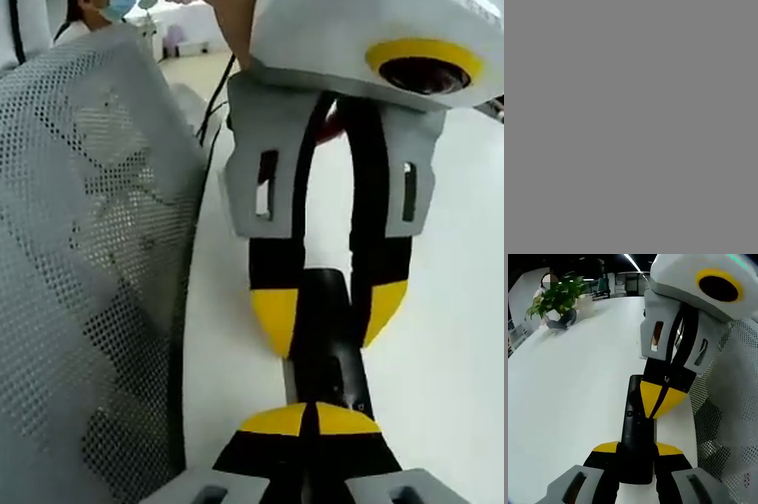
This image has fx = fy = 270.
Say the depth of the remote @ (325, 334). 14.1 cm
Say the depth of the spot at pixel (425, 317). 15.7 cm
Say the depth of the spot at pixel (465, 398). 11.8 cm
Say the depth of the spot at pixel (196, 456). 11.1 cm
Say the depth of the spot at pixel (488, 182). 27.7 cm
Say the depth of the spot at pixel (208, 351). 14.8 cm
